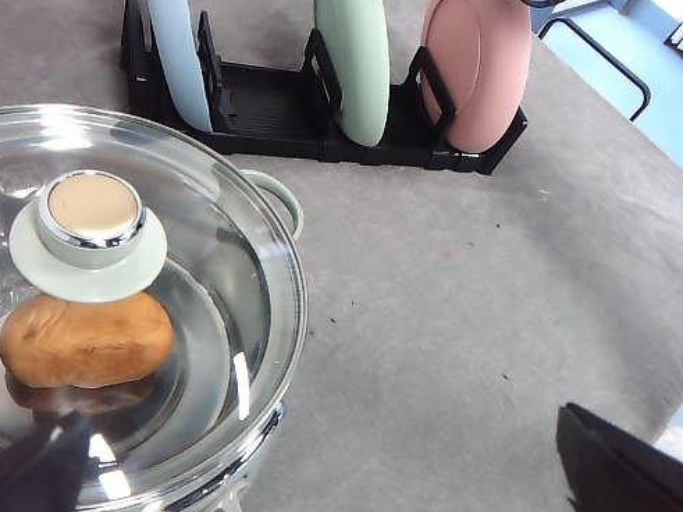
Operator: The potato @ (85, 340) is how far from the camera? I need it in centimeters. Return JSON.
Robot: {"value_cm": 35.2}
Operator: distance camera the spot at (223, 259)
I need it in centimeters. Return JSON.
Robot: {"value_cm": 43.3}
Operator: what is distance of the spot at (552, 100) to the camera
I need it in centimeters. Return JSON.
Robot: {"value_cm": 90.5}
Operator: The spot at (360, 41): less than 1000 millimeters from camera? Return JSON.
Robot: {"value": true}
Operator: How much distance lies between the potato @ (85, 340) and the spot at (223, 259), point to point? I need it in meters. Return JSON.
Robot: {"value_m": 0.112}
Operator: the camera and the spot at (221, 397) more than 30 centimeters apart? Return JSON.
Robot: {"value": true}
